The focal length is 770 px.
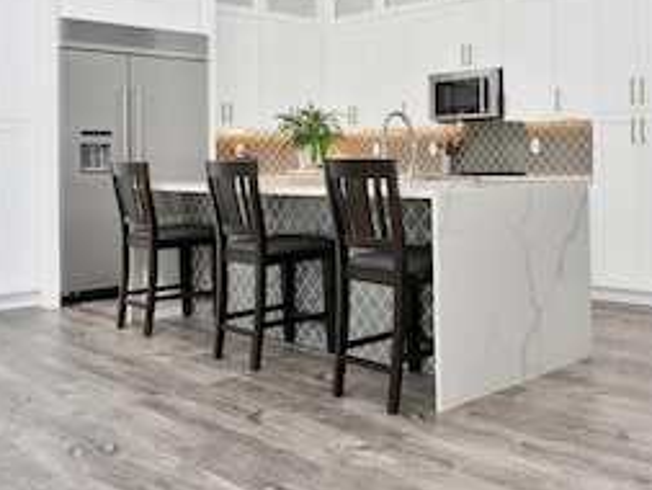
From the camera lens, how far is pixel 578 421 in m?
2.77

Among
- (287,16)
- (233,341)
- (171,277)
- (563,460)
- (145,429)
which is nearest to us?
(563,460)

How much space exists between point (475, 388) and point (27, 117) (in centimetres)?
393

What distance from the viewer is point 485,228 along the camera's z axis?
310cm

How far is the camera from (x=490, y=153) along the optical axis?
6.34 metres

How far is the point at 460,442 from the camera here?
2658 millimetres

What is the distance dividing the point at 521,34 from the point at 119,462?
4330mm

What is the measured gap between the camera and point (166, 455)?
2744 millimetres

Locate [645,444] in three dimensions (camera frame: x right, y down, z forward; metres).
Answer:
(1.07, 0.67, 2.49)

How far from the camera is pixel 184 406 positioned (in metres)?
3.28

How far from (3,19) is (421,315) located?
3.71 m

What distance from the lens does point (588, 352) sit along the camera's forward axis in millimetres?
3662

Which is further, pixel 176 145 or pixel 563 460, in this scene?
pixel 176 145

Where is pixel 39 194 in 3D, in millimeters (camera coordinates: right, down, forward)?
(-1853, -365, 5714)

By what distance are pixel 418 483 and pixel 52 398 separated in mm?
1780

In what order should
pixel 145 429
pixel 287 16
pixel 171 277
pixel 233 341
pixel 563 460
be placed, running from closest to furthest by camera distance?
pixel 563 460
pixel 145 429
pixel 233 341
pixel 171 277
pixel 287 16

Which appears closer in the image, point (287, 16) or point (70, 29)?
point (70, 29)

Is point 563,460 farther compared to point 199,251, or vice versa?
point 199,251

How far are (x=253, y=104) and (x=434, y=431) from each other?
15.3 feet

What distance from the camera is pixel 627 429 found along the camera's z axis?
2.64m

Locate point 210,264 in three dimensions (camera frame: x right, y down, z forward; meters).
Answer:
(-0.66, 0.10, 5.02)

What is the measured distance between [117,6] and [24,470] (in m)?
3.98

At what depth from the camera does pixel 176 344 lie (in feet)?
14.5
